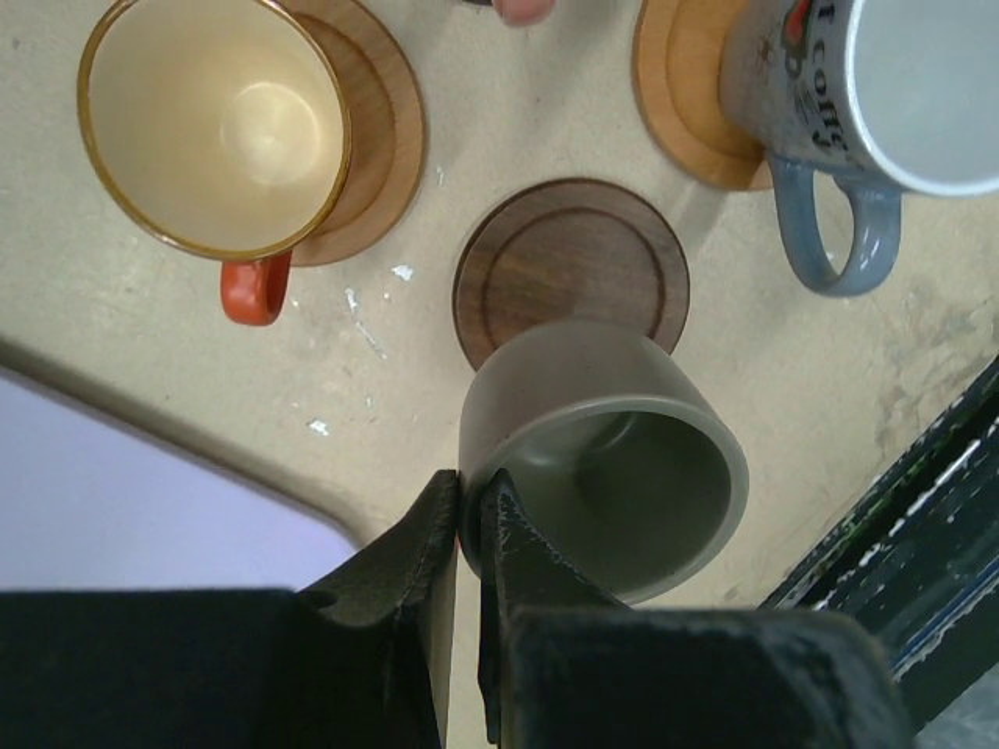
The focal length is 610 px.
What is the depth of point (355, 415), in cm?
24.2
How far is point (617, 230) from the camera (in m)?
0.220
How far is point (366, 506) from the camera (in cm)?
25.7
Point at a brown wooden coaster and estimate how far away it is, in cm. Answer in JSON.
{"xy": [573, 248], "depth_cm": 22.1}
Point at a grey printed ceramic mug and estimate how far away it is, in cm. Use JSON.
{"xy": [865, 92], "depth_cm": 13.0}
